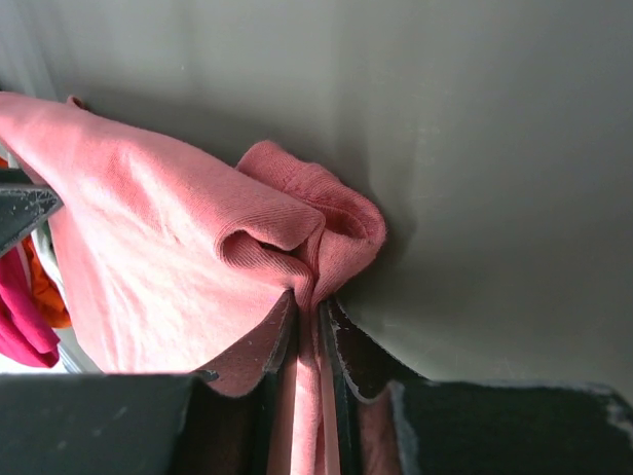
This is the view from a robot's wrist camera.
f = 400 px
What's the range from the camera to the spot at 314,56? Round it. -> 11 centimeters
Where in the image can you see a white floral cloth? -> white floral cloth not found
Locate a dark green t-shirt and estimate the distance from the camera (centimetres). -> not in this picture
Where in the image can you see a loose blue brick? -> not found
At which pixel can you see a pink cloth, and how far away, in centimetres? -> 300,239, 12 centimeters
